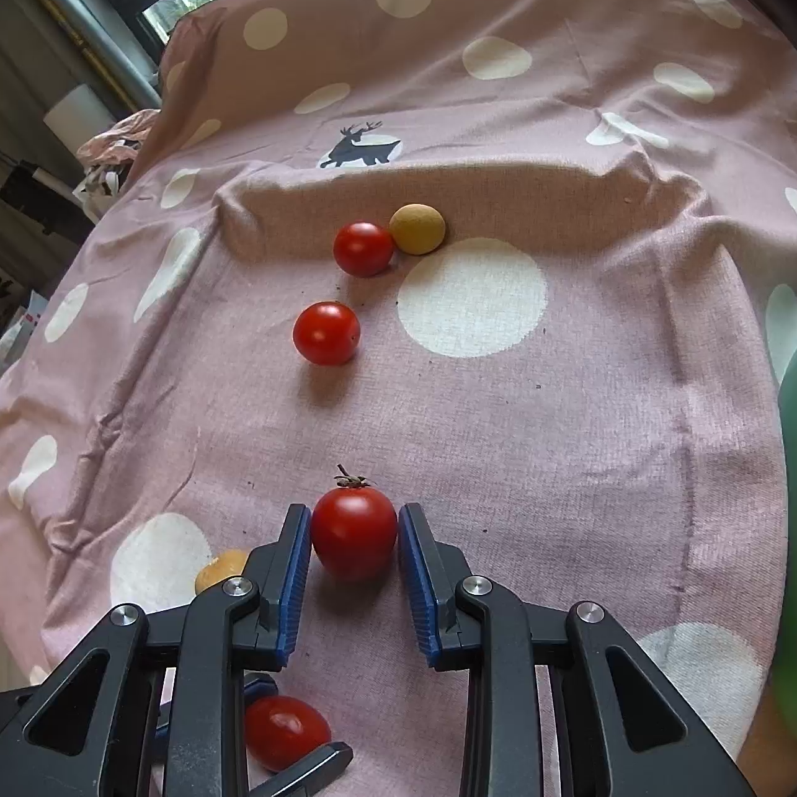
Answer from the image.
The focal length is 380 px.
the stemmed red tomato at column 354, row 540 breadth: 1.1 inches.
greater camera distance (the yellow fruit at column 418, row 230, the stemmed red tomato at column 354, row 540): The yellow fruit.
